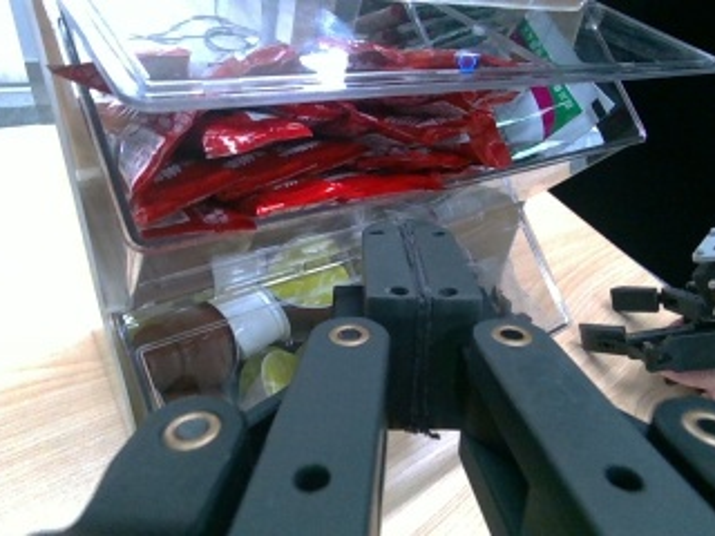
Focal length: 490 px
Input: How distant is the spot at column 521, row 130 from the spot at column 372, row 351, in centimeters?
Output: ~20 centimeters.
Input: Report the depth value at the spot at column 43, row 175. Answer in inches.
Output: ~17 inches.
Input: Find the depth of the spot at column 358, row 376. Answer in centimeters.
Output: ~7 centimeters.
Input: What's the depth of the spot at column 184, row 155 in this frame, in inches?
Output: ~5 inches.
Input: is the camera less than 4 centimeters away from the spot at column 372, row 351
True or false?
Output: False.
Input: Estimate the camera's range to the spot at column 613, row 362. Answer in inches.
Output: ~17 inches.
